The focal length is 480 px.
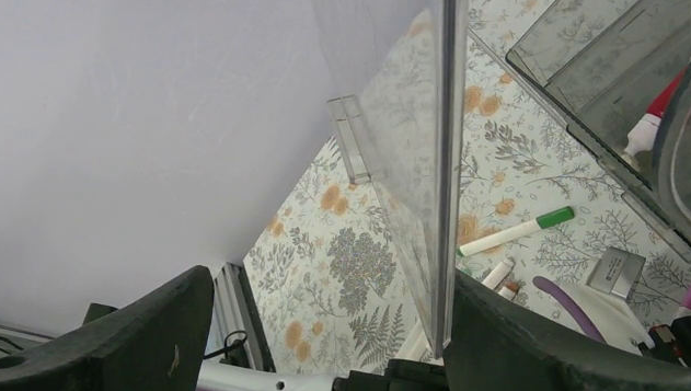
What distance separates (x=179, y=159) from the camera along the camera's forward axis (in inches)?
32.23

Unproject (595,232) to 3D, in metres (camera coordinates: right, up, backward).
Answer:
(0.217, -0.033, -0.419)

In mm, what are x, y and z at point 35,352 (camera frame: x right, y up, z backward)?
(-51, -26, -73)

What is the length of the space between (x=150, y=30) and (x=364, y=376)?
2.077 ft

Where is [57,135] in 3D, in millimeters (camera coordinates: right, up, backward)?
(-455, 95, -728)

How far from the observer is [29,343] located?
86.3 centimetres

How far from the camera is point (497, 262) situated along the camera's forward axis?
479 mm

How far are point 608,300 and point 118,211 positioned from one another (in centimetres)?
77.2

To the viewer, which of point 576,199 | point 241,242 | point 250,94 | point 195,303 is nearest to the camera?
point 195,303

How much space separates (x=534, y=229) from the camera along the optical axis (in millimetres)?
459

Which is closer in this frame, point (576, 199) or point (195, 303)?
point (195, 303)

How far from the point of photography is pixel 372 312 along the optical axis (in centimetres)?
58.2

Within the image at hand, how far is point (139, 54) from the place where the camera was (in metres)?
0.719

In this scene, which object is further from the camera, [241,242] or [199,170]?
[241,242]

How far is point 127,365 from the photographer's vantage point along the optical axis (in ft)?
0.271

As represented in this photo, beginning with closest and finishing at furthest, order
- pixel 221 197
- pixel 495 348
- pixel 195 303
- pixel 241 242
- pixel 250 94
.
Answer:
1. pixel 495 348
2. pixel 195 303
3. pixel 250 94
4. pixel 221 197
5. pixel 241 242

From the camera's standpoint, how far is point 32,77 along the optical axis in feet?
2.226

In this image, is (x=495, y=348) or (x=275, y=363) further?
(x=275, y=363)

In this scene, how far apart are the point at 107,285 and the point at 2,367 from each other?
919mm

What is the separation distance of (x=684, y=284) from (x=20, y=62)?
825mm

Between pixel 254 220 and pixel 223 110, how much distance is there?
0.765ft

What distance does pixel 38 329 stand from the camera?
0.871 m

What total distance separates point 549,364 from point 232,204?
0.860 meters
